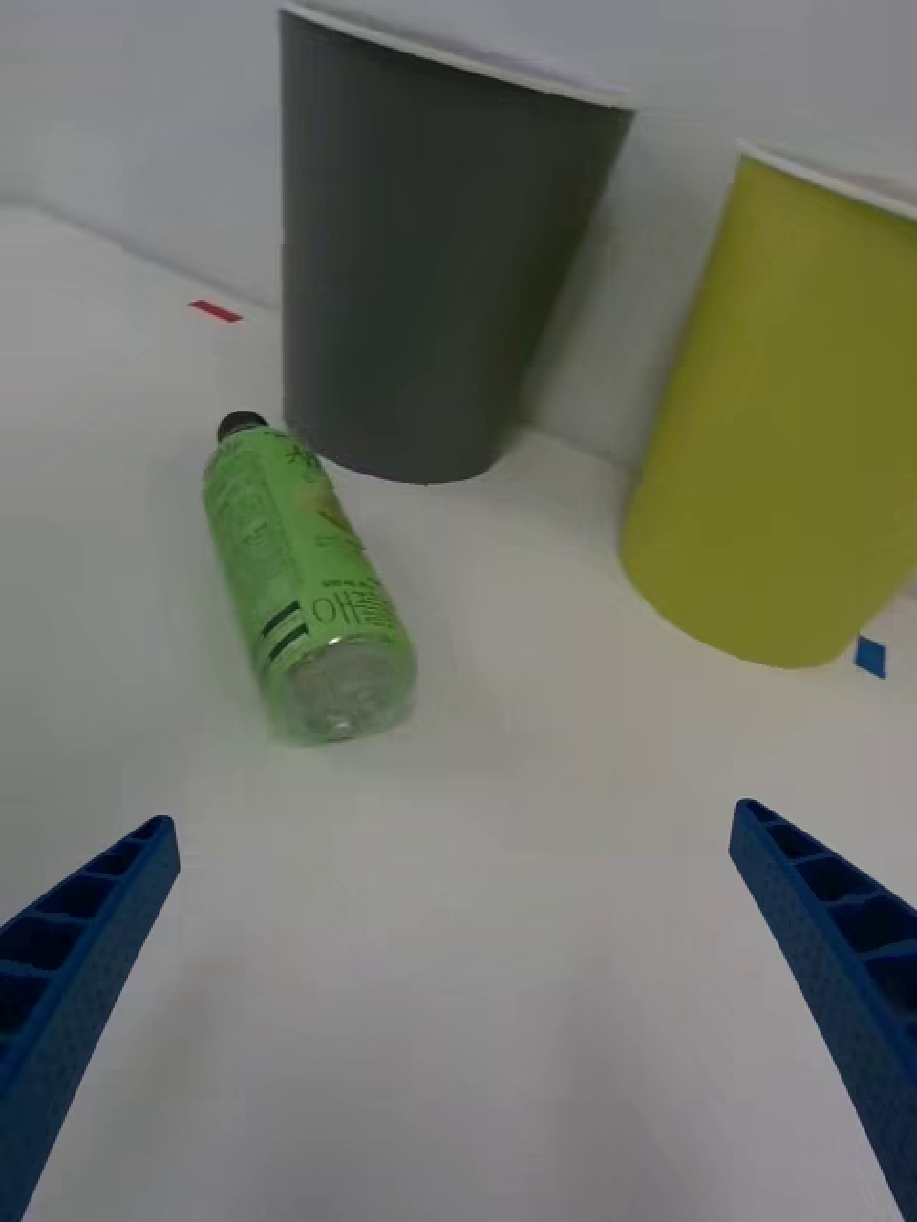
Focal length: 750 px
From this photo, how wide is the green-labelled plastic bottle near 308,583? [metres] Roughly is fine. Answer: about 0.06 metres
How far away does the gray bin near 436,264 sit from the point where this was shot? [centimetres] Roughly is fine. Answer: about 39 centimetres
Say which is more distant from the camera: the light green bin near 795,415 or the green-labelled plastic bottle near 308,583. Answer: the light green bin
